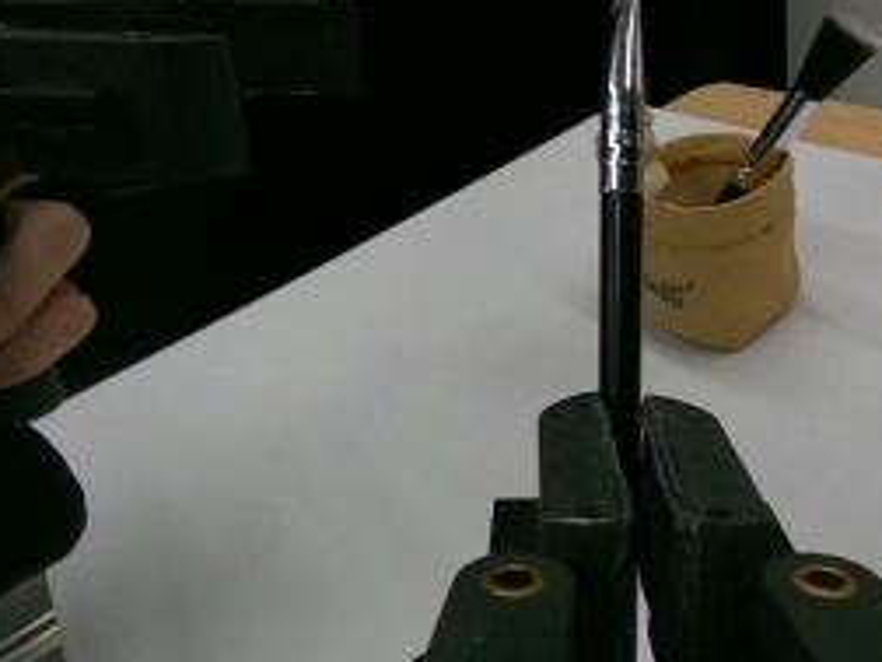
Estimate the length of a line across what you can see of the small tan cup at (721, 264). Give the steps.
True span ≈ 10.2 cm
Edge pixels: (721, 134), (721, 348)
Span in the image = 348 - 134 = 214 px
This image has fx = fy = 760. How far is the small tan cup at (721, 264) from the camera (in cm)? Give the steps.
Depth = focal length × true span / span in the image = 760 × 10.2 / 214 = 36.2 cm
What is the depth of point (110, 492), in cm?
39.4
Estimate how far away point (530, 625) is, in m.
0.06
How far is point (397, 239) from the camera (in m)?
0.54
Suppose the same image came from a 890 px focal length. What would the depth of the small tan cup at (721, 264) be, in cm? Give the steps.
Depth = focal length × true span / span in the image = 890 × 10.2 / 214 = 42.4 cm
